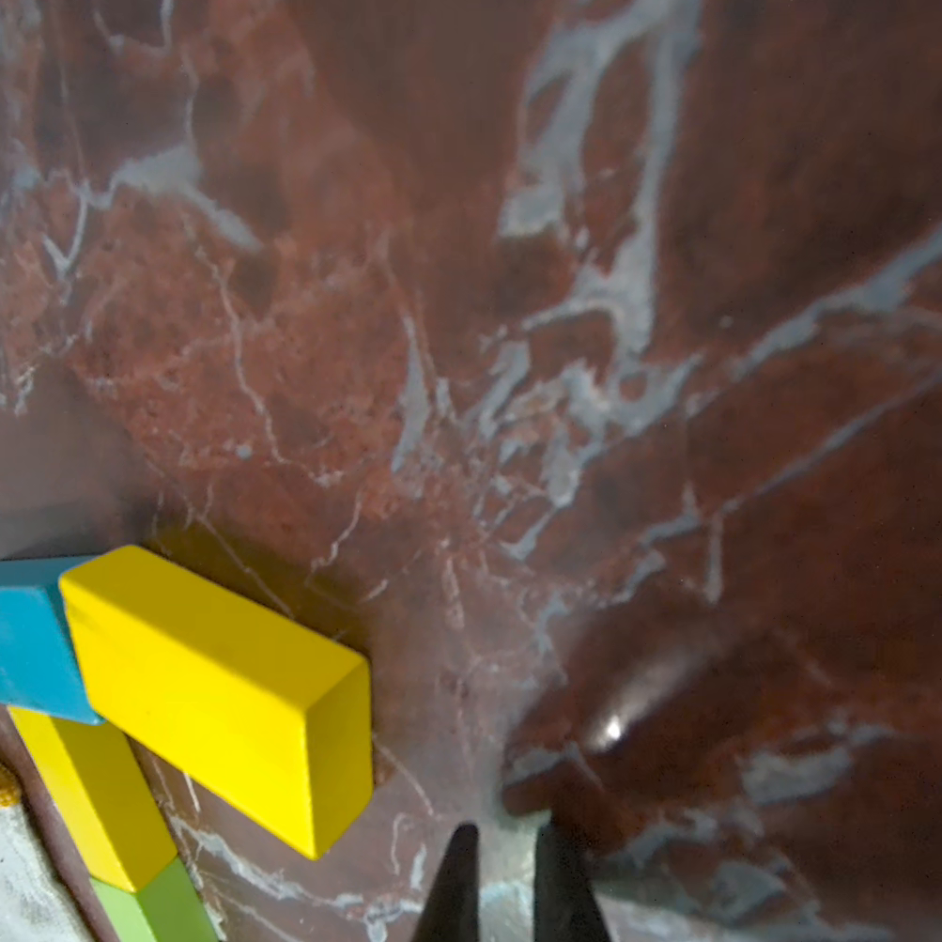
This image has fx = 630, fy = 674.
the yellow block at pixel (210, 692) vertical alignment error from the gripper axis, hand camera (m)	up: 0.016
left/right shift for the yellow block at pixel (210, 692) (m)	left: 0.048
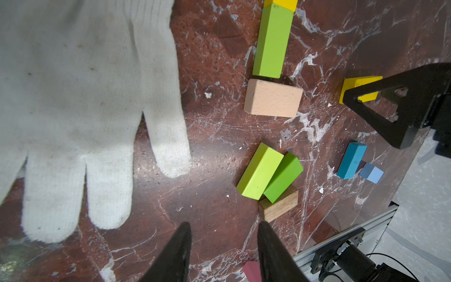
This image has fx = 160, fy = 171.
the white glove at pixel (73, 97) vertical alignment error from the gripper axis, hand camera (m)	up: 0.066
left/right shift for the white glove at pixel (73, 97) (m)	left: 0.093
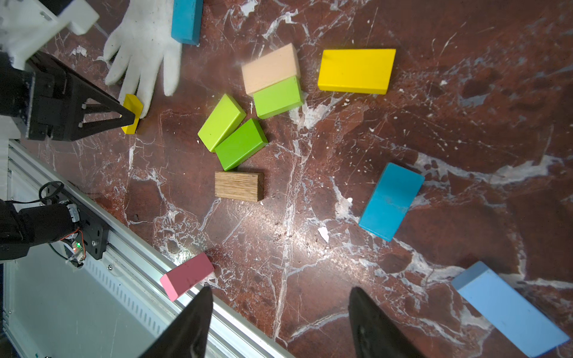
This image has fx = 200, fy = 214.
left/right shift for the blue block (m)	right: 0.096
